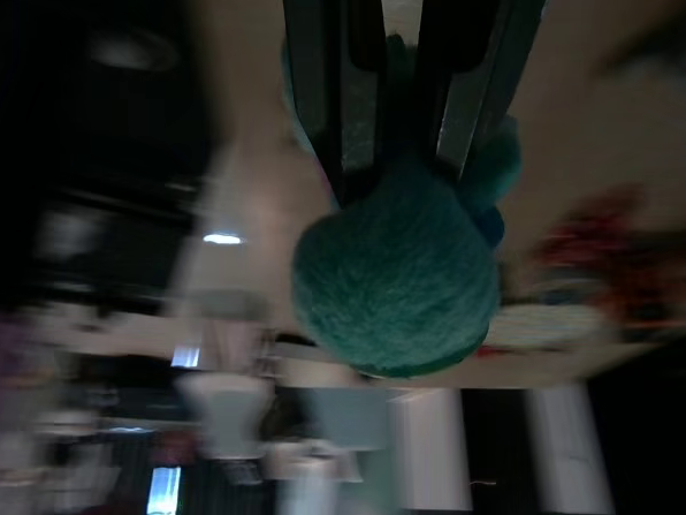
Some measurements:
Looking through the camera, point column 302, row 78 is about 0.07m away.
Looking through the camera, the teal pom-pom near column 395, row 277 is about 0.08m away.
Looking through the camera, point column 596, row 247 is about 0.46m away.
Looking through the camera, point column 303, row 63 is about 0.07m away.
Looking through the camera, point column 656, row 63 is about 0.26m away.
